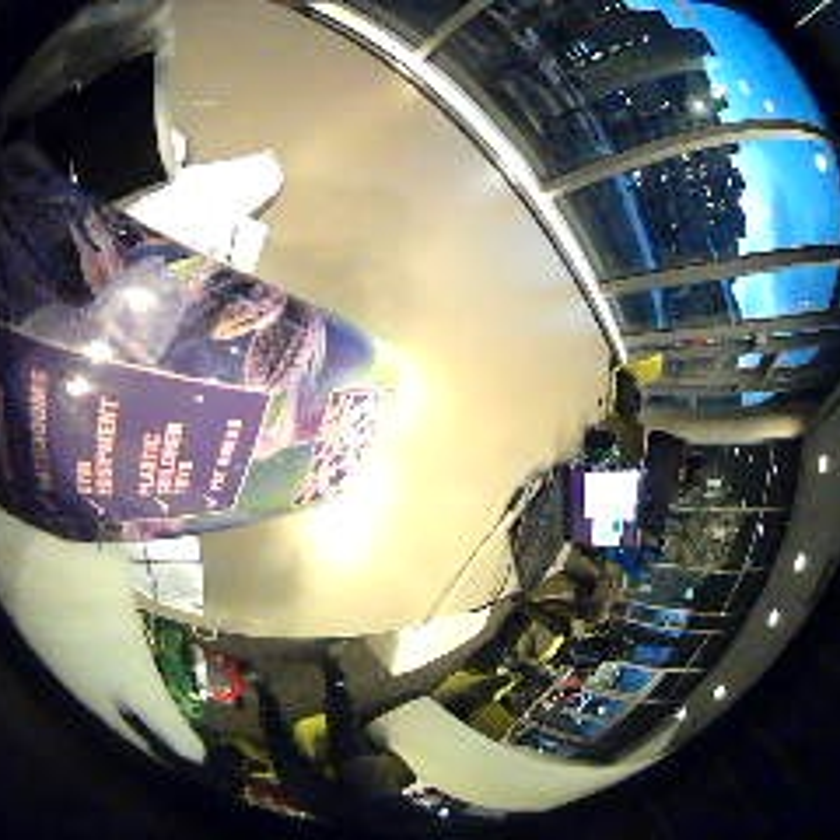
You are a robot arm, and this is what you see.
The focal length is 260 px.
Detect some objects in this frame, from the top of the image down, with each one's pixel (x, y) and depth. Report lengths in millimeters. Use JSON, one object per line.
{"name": "white paper", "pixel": [208, 208], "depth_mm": 196}
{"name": "computer monitor", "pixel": [603, 505], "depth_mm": 547}

